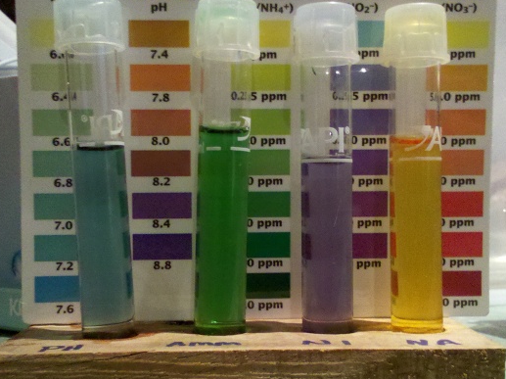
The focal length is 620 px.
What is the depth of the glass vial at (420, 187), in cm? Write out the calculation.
Edge pixels: (416, 3), (416, 333)
Physical span: about 8.8 cm
Span in the image = 333 - 3 = 330 px
Depth = focal length * physical span / span in the image = 620 * 8.8 / 330 = 16.5 cm
